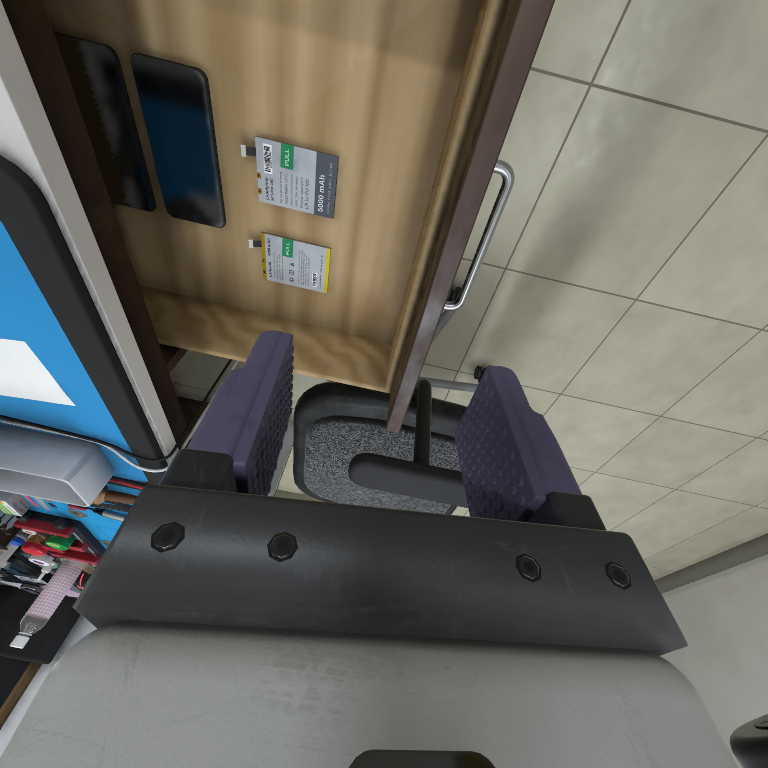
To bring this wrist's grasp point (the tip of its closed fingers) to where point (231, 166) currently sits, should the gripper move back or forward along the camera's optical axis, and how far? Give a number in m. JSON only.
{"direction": "forward", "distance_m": 0.258}

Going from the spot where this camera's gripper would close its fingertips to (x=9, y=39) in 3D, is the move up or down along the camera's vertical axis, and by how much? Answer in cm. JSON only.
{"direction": "up", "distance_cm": 16.5}

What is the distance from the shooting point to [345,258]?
44.8 cm

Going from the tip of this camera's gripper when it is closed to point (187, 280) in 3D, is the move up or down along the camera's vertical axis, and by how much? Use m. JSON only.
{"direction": "up", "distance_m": 0.148}

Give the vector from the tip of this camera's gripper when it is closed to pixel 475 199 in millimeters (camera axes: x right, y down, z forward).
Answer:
(65, -133, 120)

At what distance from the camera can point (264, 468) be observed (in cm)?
9.5

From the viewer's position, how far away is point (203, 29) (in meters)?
0.32

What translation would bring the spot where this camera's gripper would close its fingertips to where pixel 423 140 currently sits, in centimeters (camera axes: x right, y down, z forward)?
(4.0, -24.5, 22.1)

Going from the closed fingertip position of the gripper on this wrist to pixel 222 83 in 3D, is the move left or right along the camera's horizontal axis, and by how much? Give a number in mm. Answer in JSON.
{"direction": "left", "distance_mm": 155}

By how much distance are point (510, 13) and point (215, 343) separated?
0.42 meters

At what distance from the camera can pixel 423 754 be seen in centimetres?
4.2

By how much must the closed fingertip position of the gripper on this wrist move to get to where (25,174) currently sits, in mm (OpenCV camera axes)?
(-197, -118, 63)

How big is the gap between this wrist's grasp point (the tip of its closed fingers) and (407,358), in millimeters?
234

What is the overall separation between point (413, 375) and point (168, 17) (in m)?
0.39

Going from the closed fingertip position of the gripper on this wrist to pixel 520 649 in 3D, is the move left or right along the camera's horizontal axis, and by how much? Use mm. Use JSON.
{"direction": "right", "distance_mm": 21}

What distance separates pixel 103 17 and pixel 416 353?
0.41 meters

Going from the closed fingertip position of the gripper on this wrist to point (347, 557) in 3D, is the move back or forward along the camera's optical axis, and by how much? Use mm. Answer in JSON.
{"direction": "back", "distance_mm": 73}

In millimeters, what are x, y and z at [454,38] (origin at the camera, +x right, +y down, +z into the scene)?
(60, -294, 300)

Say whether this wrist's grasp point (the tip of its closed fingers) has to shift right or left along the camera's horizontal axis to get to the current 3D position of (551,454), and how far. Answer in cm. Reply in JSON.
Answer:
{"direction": "right", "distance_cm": 4.5}

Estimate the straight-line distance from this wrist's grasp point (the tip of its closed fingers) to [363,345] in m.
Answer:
0.39
